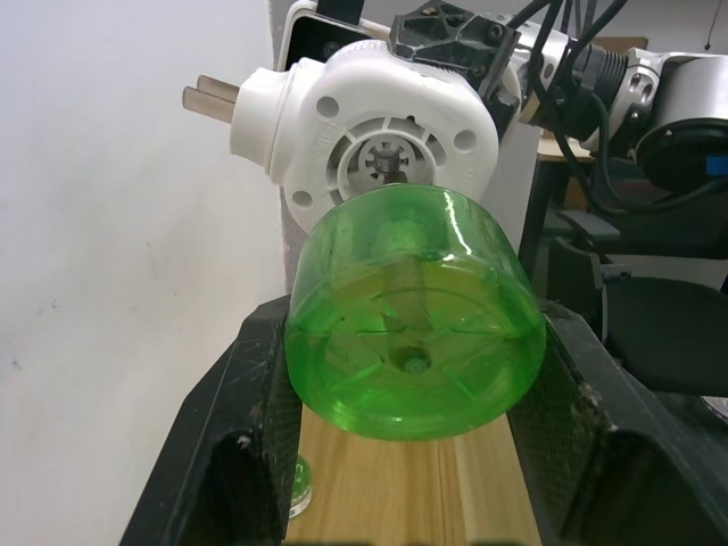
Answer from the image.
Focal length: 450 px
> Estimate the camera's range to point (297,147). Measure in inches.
~5in
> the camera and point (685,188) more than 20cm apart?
yes
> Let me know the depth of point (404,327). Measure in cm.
~7cm
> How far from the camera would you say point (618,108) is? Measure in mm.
~270mm
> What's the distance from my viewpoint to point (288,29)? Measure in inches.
~8in
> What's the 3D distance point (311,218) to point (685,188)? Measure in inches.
~10in
